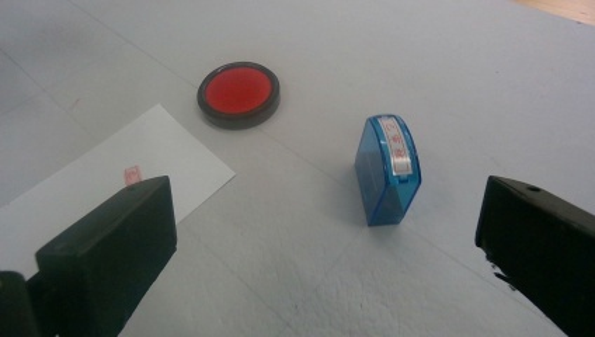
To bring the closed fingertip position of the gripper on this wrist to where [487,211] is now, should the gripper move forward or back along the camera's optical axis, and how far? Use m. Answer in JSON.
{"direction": "back", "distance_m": 0.026}

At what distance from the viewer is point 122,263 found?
65 millimetres

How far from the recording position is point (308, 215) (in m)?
0.20

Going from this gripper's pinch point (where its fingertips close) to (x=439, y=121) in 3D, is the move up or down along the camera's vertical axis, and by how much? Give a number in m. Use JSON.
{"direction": "up", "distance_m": 0.043}

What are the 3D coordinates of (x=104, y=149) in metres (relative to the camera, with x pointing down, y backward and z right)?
(-0.015, -0.243, -0.154)

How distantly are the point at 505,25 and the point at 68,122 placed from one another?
42.2 cm

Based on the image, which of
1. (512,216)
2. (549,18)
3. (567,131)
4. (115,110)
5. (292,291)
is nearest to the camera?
(512,216)

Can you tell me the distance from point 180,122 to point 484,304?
0.814 ft

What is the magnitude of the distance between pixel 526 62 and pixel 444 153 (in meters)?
0.14

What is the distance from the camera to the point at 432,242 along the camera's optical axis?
19.1 cm

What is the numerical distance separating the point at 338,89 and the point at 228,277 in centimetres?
17.6

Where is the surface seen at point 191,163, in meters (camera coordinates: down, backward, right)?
(-0.003, -0.232, -0.080)

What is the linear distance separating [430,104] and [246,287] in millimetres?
200

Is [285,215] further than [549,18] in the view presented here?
No

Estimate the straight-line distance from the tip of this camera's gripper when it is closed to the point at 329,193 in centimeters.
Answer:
10.2

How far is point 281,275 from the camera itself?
185mm

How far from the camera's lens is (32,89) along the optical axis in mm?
286

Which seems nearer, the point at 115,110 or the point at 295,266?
the point at 295,266

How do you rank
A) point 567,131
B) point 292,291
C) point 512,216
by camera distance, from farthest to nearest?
point 567,131 → point 292,291 → point 512,216

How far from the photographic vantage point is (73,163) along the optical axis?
0.779ft

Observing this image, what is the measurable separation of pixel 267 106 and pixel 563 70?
0.26 metres

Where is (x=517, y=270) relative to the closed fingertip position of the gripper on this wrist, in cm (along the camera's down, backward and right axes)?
(1.9, 3.6, 4.7)

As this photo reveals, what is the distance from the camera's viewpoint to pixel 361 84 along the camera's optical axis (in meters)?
0.27

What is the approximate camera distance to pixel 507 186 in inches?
3.14

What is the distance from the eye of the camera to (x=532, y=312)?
16.7 cm

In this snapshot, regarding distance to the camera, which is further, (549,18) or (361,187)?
(549,18)

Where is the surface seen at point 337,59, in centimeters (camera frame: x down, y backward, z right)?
(-10.2, -28.7, 3.8)
